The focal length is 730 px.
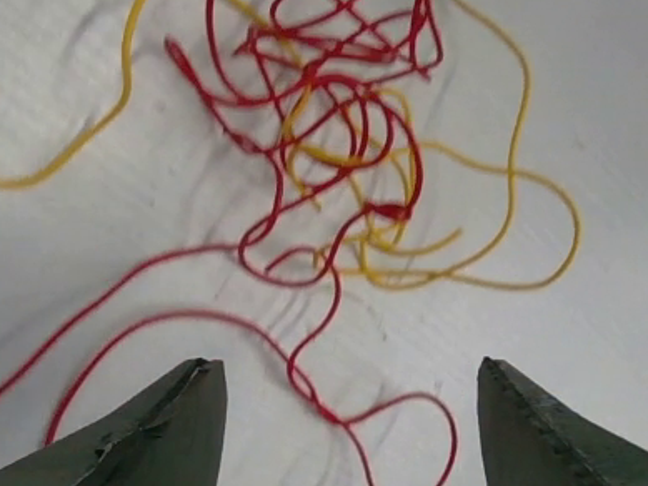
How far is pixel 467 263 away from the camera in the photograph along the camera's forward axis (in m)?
0.263

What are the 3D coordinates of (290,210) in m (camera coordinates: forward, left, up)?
(0.224, 0.010, 0.010)

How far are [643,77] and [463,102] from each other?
103mm

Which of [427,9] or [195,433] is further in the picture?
[427,9]

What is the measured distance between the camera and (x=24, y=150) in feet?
0.607

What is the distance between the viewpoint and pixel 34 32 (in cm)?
18.4

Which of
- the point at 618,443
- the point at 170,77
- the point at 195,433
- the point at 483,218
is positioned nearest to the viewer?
the point at 618,443

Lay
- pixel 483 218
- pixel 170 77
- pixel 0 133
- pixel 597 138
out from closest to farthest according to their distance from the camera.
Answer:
1. pixel 0 133
2. pixel 170 77
3. pixel 483 218
4. pixel 597 138

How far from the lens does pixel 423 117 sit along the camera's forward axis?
247 mm

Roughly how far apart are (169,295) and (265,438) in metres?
0.057

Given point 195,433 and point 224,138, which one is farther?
point 224,138

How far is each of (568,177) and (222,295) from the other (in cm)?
15.3

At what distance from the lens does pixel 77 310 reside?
0.638 ft

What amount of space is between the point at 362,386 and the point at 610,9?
0.596 ft

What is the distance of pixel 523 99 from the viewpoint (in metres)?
0.270

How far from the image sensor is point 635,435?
0.330m

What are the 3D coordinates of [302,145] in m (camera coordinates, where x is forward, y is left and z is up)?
(0.224, 0.006, 0.029)

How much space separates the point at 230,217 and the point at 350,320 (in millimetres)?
55

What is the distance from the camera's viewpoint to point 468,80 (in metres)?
0.256

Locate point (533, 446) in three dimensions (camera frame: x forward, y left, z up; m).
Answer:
(0.101, -0.030, -0.029)

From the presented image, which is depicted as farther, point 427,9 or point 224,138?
point 427,9

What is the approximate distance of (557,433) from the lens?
9.7 centimetres
